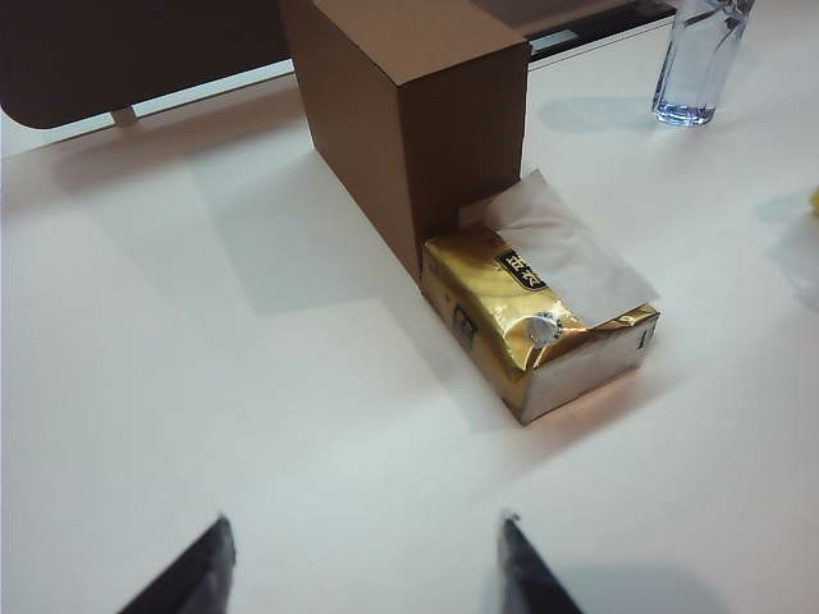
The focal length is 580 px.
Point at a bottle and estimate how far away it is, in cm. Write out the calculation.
Pixel: (709, 26)
Endpoints: (669, 47), (729, 68)
Size in pixels = sqrt((729 - 669)^2 + (68 - 47)^2) = 64 px
Real size: about 5.9 cm
Depth = focal length * real size / size in pixels = 580 * 5.9 / 64 = 53.5 cm
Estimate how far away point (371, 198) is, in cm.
47.9
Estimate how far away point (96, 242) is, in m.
0.522
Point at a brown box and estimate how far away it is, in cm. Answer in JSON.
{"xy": [413, 83], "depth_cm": 32.8}
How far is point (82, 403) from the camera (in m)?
0.405
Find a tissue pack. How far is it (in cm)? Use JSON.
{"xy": [530, 346], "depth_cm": 34.3}
